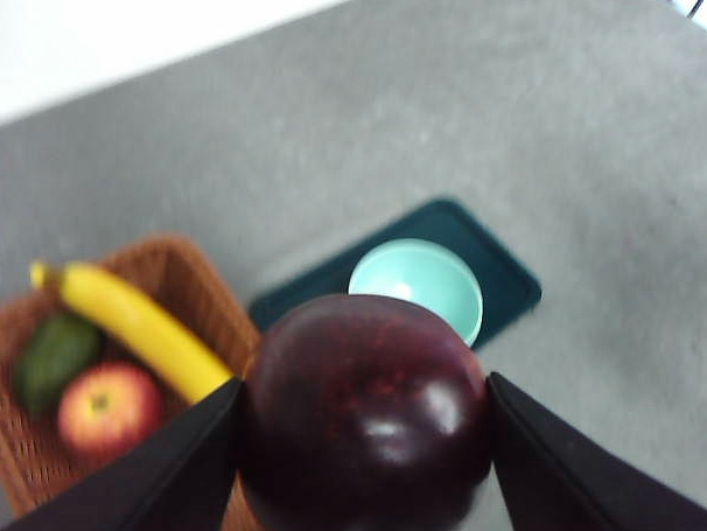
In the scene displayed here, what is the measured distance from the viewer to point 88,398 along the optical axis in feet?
1.238

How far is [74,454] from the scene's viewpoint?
1.369ft

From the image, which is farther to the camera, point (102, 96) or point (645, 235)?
point (102, 96)

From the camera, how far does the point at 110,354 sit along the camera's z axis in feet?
1.458

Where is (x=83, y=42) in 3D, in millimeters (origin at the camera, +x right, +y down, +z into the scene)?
(-296, -245, 591)

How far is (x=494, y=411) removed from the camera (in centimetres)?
10.9

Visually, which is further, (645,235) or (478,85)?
(478,85)

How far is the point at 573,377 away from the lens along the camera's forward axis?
0.501 meters

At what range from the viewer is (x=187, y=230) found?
54.8 centimetres

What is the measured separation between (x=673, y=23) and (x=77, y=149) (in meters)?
0.878

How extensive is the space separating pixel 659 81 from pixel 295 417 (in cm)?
83.1

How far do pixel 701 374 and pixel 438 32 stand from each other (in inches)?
21.65

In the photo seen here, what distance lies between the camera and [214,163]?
1.960ft

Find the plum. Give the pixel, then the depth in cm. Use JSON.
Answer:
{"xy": [364, 420], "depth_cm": 10.0}

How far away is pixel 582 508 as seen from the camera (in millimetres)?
75

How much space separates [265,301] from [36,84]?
36.4 cm

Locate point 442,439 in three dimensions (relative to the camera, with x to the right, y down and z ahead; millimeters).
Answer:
(17, 33, 101)

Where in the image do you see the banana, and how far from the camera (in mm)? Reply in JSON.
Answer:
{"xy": [142, 326], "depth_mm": 424}

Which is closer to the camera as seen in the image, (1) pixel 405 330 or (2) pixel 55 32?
(1) pixel 405 330
